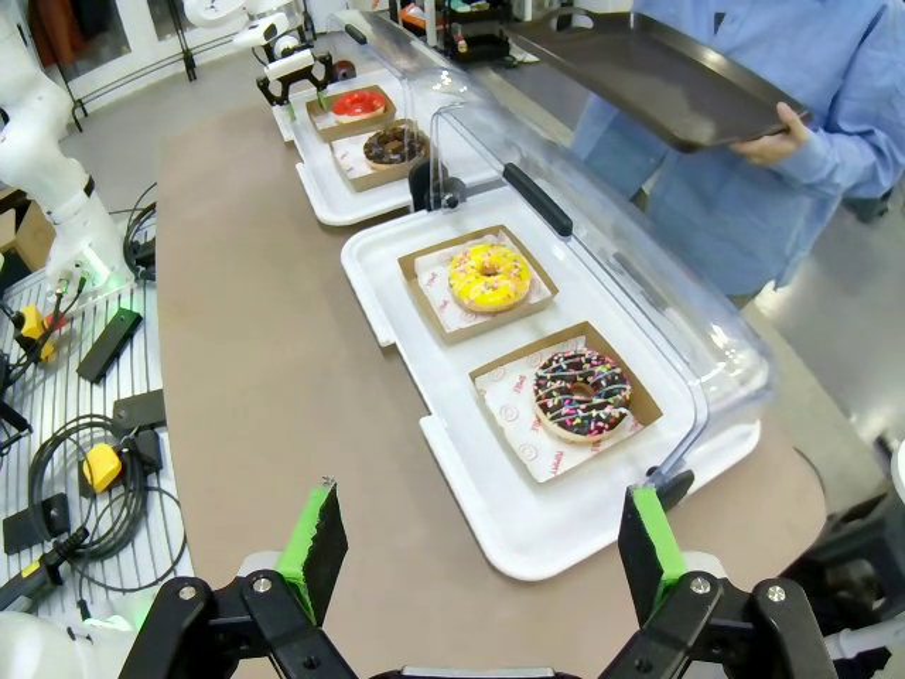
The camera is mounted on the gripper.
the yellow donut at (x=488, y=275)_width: 4 inches
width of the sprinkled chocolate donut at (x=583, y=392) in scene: 4 inches
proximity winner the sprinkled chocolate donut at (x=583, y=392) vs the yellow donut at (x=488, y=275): the sprinkled chocolate donut
